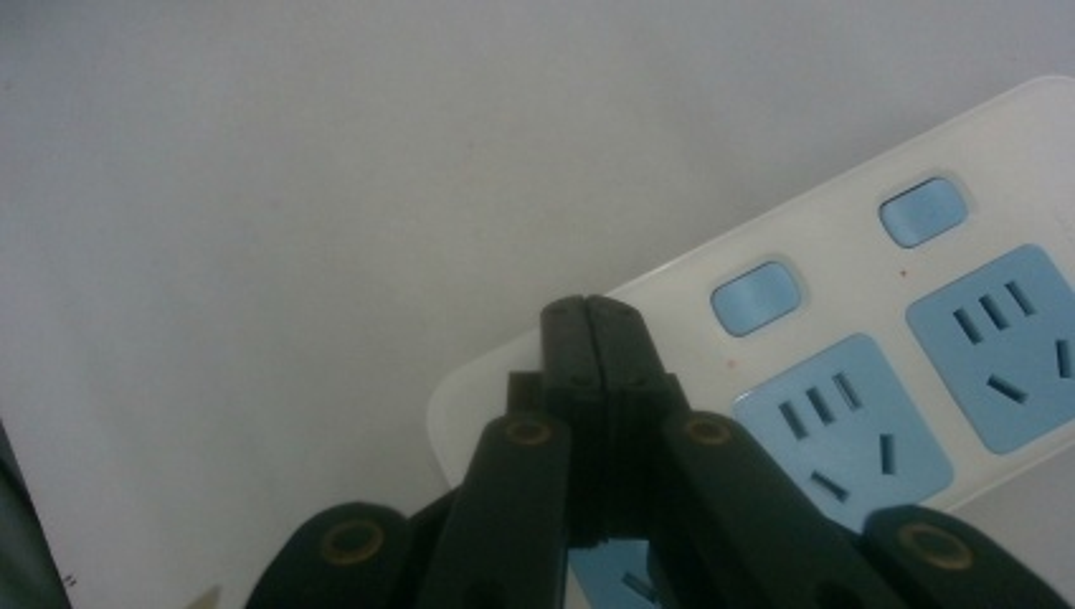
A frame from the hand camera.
**To pick up the blue switch located at (759,298), how wide is it across in millimeters?**
11 mm

**Sanity check: how long is the blue switch located at (759,298) really in millimeters?**
18 mm

